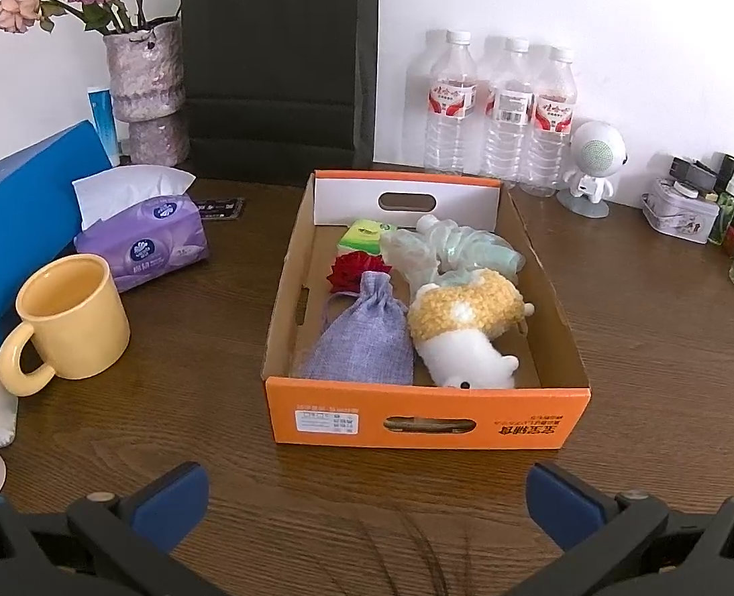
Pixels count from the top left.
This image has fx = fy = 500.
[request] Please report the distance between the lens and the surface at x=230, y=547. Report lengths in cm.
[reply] about 29.1 cm
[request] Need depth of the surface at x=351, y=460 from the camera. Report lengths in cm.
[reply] about 34.8 cm
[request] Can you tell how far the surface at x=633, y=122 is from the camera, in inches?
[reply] about 25.1 in
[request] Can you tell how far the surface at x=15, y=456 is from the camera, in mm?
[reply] about 327 mm
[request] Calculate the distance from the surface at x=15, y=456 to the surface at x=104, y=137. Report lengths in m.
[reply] about 0.580 m
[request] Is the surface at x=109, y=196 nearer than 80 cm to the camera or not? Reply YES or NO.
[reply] YES
